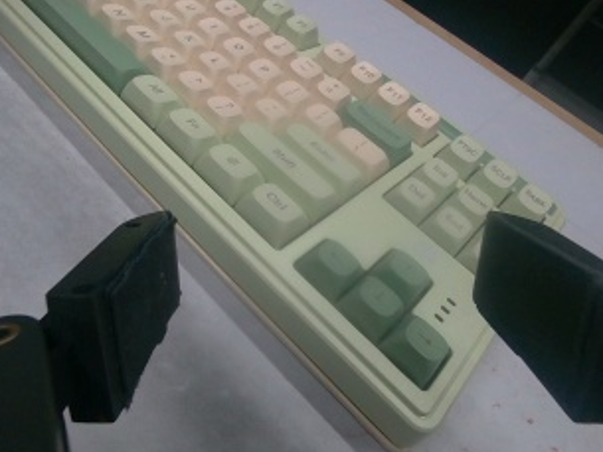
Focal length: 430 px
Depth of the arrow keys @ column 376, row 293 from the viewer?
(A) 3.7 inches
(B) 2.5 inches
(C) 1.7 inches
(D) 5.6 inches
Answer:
(D)
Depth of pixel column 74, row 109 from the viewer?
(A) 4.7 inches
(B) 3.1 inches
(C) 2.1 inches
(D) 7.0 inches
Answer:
(D)
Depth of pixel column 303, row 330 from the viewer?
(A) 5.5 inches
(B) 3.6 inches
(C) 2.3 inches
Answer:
(A)
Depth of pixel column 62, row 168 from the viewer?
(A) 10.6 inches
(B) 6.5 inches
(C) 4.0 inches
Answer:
(B)
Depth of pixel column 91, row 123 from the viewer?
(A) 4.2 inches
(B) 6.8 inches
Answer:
(B)
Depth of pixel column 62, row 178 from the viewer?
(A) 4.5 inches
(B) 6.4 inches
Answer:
(B)
